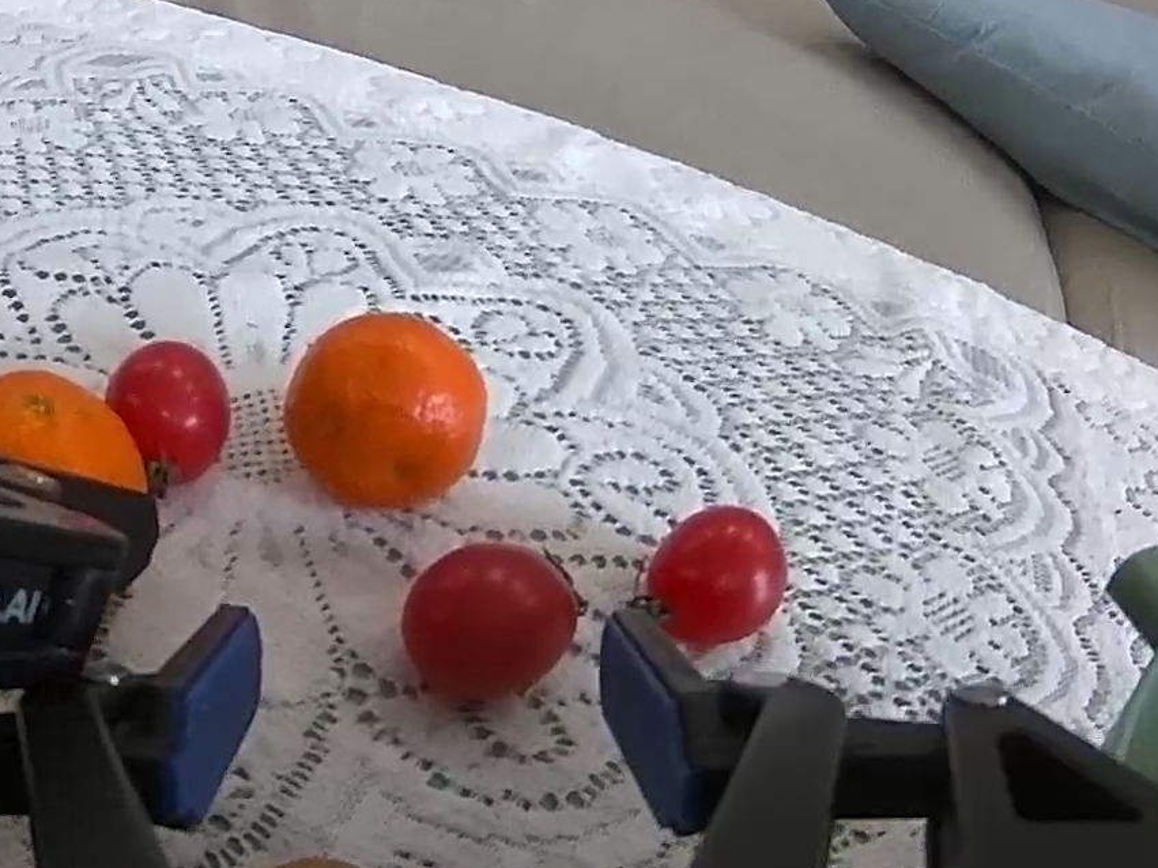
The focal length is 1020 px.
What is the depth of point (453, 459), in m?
0.216
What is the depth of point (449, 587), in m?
0.187
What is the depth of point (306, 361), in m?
0.221
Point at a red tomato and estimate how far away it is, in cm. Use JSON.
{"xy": [489, 616], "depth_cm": 18.4}
